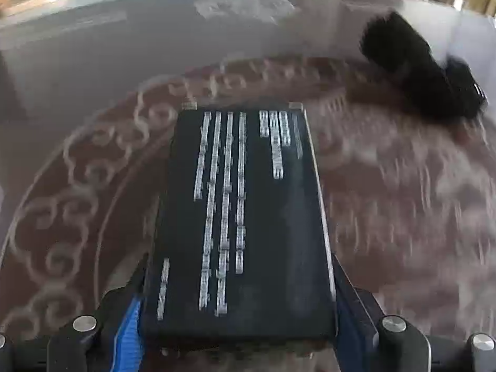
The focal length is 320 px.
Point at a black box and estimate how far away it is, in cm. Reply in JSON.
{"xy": [239, 265], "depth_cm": 9.4}
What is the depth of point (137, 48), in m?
0.257
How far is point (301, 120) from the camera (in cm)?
13.9
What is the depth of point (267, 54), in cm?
24.9
